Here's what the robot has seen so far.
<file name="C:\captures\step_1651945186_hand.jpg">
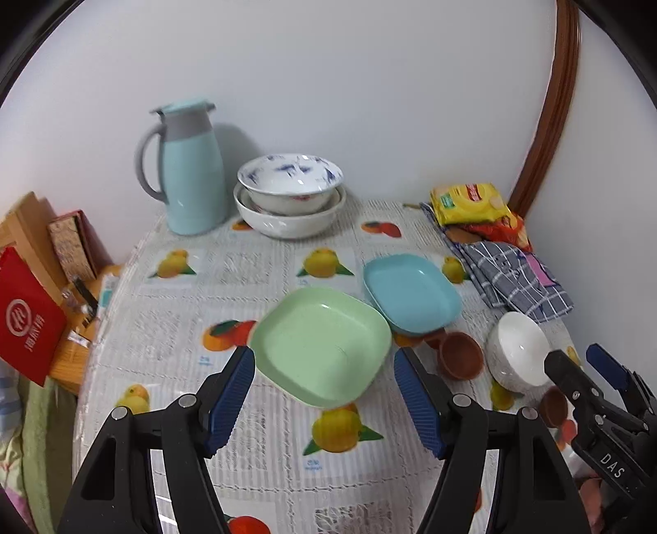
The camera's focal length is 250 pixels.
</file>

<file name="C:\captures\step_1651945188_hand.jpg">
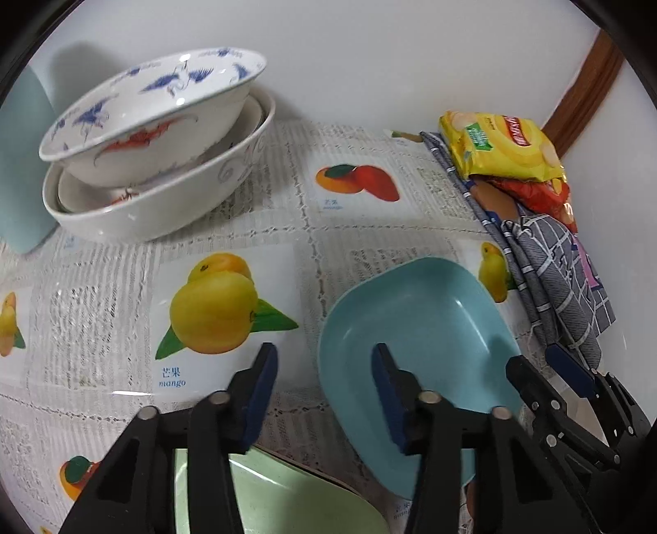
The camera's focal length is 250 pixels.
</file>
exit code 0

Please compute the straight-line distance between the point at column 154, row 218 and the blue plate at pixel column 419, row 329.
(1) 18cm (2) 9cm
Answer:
(1) 18cm
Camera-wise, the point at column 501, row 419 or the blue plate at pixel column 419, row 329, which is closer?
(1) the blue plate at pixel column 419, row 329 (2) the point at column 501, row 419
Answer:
(2) the point at column 501, row 419
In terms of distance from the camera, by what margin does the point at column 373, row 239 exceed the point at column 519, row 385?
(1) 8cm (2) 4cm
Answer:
(1) 8cm
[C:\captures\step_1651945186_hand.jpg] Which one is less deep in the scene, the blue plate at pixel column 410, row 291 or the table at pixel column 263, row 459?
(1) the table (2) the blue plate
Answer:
(1) the table
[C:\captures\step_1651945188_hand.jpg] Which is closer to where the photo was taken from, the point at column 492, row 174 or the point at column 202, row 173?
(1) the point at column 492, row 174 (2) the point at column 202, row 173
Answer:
(2) the point at column 202, row 173
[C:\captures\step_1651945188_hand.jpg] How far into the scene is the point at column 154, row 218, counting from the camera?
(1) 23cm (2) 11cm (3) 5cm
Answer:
(2) 11cm
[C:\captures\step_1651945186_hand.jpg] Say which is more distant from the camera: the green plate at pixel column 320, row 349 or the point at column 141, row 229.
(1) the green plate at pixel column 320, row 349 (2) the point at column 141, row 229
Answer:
(2) the point at column 141, row 229
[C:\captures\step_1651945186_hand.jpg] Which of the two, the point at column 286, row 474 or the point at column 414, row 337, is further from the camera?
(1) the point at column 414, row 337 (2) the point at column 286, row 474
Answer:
(1) the point at column 414, row 337
